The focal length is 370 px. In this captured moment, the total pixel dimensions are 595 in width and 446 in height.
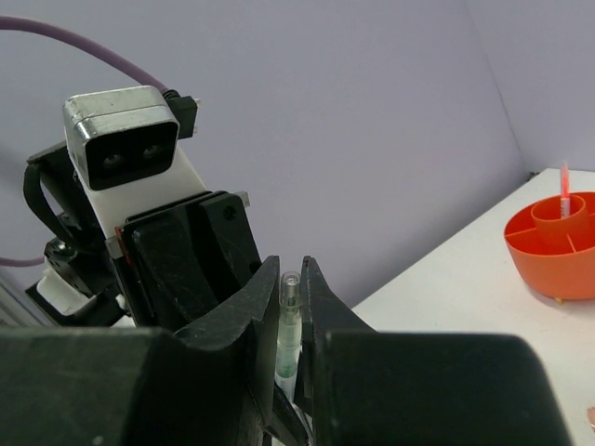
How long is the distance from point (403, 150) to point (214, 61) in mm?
409

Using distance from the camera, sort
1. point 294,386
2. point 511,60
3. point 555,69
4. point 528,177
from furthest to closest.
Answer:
1. point 528,177
2. point 511,60
3. point 555,69
4. point 294,386

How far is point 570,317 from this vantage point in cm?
46.5

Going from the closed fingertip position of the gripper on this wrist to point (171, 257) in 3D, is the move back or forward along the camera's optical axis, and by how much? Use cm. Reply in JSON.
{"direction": "forward", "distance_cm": 1.9}

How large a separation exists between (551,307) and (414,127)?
16.74 inches

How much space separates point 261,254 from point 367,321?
239mm

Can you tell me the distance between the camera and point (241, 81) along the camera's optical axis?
64.4 centimetres

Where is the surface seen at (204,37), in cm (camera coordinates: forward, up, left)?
(61.1, 30.9, 17.1)

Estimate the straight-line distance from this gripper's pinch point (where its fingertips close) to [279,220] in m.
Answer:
0.570

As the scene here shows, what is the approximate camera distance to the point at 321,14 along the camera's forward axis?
0.659 metres

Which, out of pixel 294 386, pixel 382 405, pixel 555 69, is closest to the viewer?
pixel 382 405

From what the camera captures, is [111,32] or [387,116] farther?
[387,116]

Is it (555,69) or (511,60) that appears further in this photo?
(511,60)

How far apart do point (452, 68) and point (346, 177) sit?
1.060 ft

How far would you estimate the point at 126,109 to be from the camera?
0.155 meters

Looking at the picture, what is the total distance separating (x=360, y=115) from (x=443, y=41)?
238 millimetres

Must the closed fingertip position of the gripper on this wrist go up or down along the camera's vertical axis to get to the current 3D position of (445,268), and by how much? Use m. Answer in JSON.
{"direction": "down", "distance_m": 0.071}

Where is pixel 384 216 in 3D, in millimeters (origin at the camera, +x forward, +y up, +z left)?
(780, 7, -168)

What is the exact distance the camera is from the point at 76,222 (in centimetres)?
22.7

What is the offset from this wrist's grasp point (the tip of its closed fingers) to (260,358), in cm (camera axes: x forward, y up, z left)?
(-5.6, -1.6, 0.6)

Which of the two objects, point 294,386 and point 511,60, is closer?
point 294,386

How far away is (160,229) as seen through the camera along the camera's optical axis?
16.9 centimetres

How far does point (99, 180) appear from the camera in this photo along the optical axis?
16.9 cm

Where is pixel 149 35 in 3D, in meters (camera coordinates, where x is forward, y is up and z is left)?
(0.587, 0.301, 0.254)

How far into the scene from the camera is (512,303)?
0.531m

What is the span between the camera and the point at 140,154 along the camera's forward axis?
169mm

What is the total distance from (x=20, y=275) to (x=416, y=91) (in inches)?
31.50
